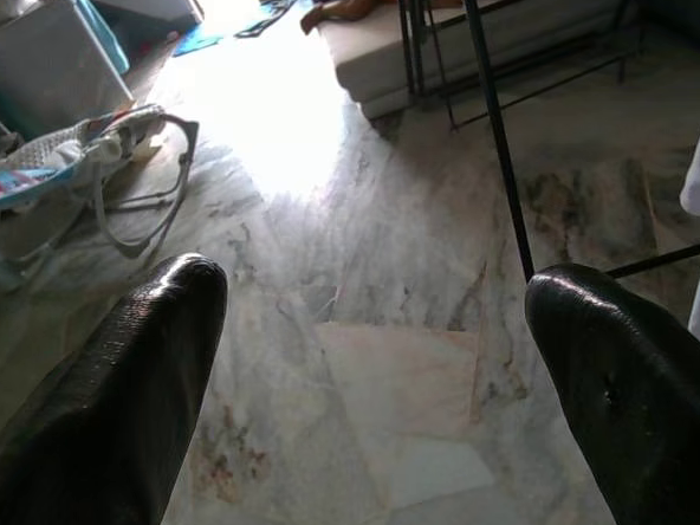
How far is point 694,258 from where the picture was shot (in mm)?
828

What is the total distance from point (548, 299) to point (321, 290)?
3.181 feet

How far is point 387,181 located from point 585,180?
466 mm

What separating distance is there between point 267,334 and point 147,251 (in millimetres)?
546

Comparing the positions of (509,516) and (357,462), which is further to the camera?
(357,462)

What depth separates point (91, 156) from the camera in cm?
123.7

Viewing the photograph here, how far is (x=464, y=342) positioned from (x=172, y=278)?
32.93 inches

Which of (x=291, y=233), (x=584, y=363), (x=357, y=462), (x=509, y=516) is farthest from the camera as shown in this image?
(x=291, y=233)

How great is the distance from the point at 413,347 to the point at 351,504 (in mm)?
288

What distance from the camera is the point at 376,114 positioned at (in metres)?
1.443

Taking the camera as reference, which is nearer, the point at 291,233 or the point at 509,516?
the point at 509,516

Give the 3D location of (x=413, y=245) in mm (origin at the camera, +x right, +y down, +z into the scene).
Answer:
(140, -38, 1062)

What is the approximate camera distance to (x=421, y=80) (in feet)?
4.241

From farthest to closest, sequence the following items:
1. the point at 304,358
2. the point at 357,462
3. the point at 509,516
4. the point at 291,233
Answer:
the point at 291,233 → the point at 304,358 → the point at 357,462 → the point at 509,516

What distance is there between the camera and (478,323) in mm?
886

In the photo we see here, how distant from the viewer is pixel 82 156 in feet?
4.034

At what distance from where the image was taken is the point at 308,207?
1.260m

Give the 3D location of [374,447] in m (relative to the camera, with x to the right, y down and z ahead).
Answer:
(0.040, 0.308, 0.799)

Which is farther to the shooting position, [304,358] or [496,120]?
[304,358]

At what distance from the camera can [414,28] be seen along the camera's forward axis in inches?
43.84

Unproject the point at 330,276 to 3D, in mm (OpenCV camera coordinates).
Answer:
(-44, 30, 1074)

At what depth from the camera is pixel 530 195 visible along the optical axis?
1.049 meters

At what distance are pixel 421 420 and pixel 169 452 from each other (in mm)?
785
